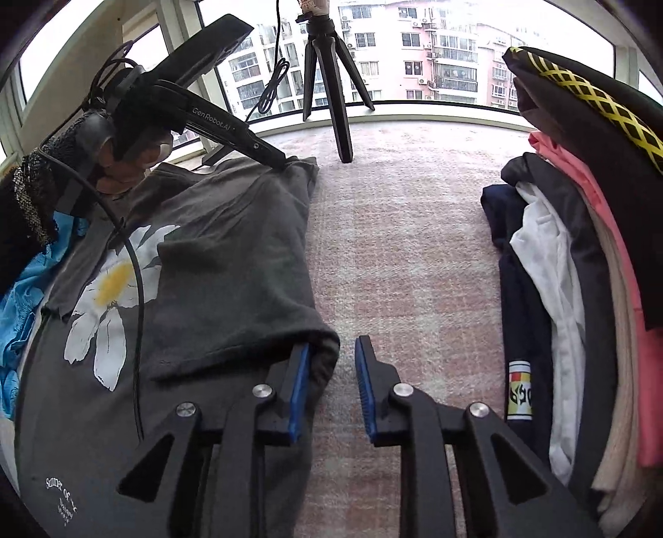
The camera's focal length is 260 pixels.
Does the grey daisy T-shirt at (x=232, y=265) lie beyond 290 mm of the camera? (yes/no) No
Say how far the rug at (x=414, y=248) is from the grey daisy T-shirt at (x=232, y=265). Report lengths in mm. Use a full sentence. Measured in 3D, the distance from the rug at (x=414, y=248) to the grey daisy T-shirt at (x=232, y=265) is 144 mm.
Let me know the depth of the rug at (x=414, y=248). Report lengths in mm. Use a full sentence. The camera sees the rug at (x=414, y=248) at a depth of 200 mm.
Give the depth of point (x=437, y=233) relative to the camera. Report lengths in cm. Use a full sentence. The depth of point (x=437, y=233) is 20.6 cm.
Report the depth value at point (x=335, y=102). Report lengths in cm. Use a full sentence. The distance from the camera to point (x=335, y=102) is 23.4 cm.
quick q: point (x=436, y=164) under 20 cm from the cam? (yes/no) No
